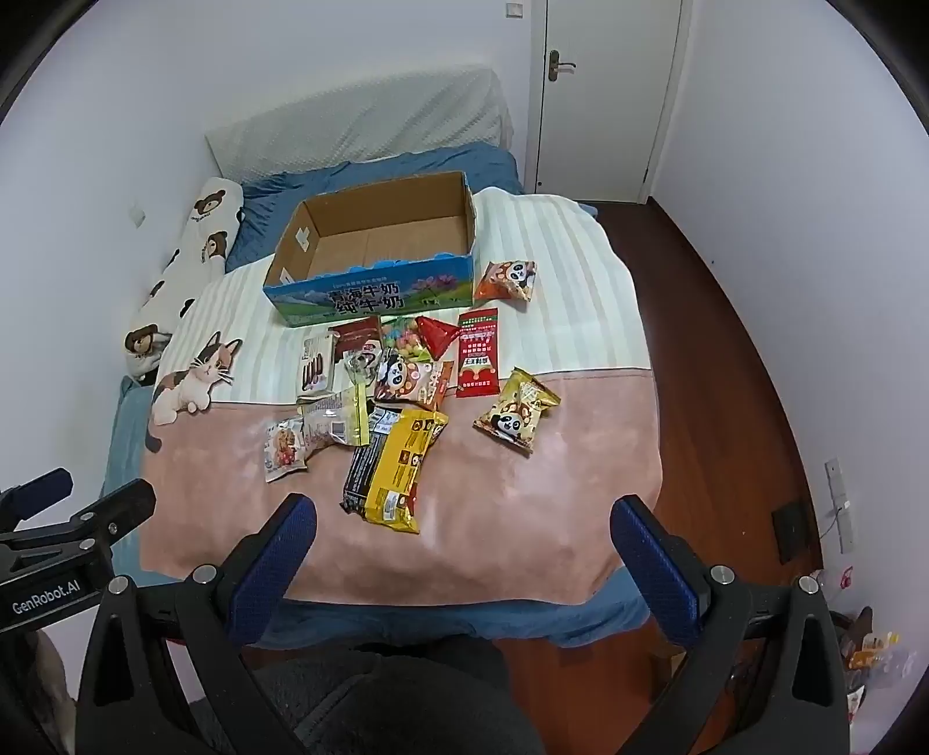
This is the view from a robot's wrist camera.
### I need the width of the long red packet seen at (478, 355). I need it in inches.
about 2.2 inches

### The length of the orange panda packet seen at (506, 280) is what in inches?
about 3.2 inches

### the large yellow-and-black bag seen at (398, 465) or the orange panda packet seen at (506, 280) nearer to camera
the large yellow-and-black bag

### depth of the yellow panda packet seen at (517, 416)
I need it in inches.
about 17.0 inches

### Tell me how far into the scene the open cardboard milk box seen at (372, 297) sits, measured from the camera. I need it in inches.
about 20.4 inches

